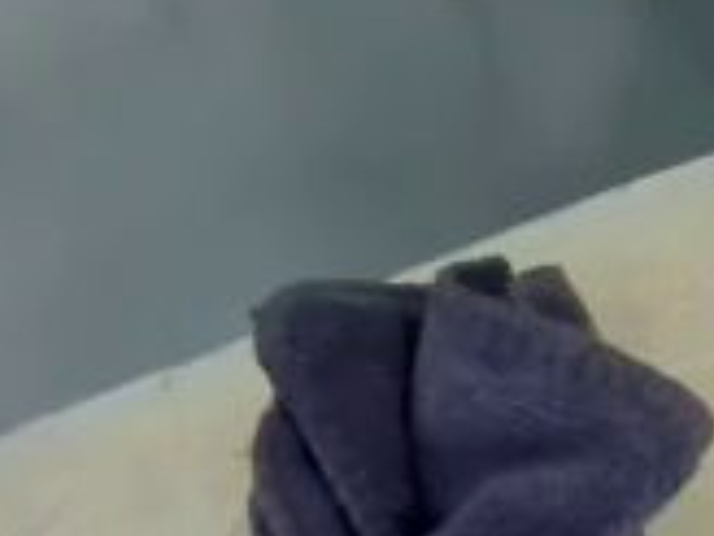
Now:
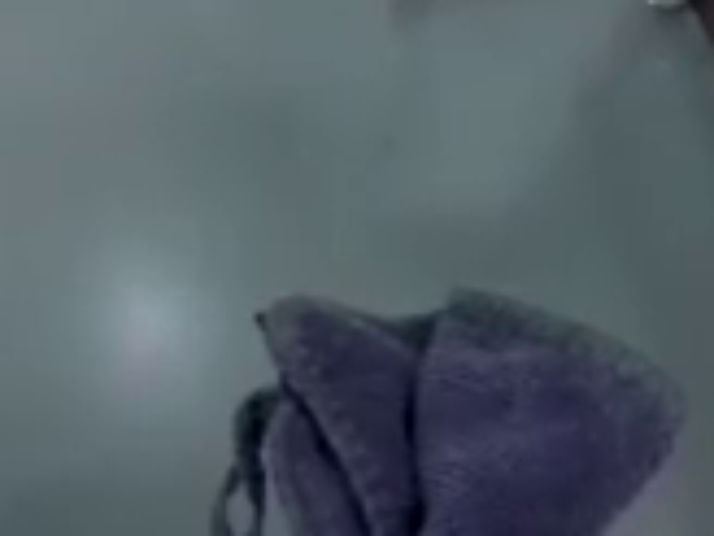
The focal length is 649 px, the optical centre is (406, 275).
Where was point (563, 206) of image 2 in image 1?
[669, 93]
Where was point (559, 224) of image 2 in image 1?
[672, 109]
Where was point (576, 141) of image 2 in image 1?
[654, 37]
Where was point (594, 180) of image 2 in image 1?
[685, 63]
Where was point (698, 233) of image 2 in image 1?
out of view
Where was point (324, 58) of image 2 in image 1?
[408, 56]
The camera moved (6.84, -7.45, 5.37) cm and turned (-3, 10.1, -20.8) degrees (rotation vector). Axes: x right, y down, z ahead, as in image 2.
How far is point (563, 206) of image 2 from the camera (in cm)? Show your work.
Same point in image 1: (669, 93)
Lens distortion: too large to triangulate
Depth by eye ≈ 69.6 cm
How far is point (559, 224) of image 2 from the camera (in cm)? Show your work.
Same point in image 1: (672, 109)
Lens distortion: too large to triangulate
Depth by eye ≈ 68.4 cm
